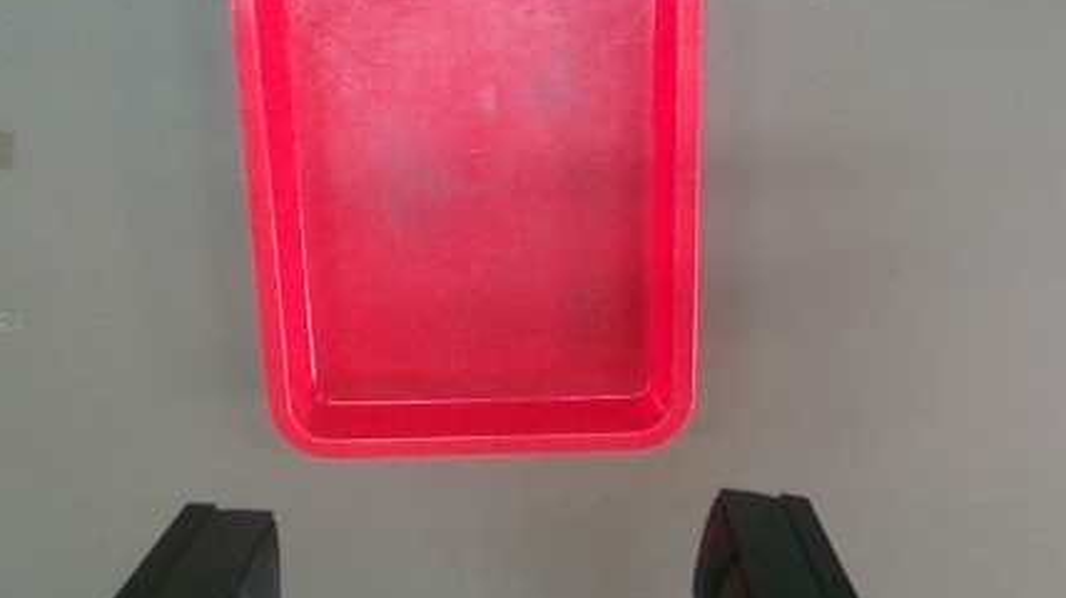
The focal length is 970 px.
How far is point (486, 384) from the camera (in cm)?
62.7
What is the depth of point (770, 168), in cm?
59.9
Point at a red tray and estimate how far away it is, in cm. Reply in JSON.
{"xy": [469, 73], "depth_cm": 58.0}
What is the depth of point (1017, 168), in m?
0.601
